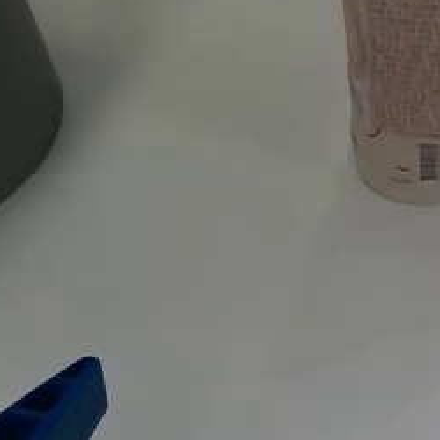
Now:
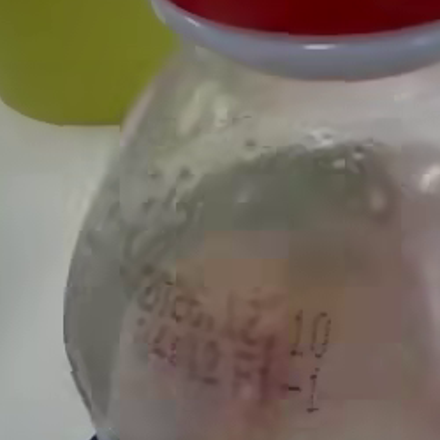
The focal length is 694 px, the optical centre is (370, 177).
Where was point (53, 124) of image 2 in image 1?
out of view
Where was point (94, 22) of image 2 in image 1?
out of view
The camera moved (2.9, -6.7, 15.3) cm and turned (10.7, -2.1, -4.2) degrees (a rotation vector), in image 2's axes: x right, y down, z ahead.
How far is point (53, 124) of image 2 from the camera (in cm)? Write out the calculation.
Same point in image 1: out of view, so can't triangulate
Depth by eye ≈ 34.3 cm
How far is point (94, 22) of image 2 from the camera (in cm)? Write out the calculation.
Same point in image 1: out of view, so can't triangulate
Depth by eye ≈ 30.8 cm
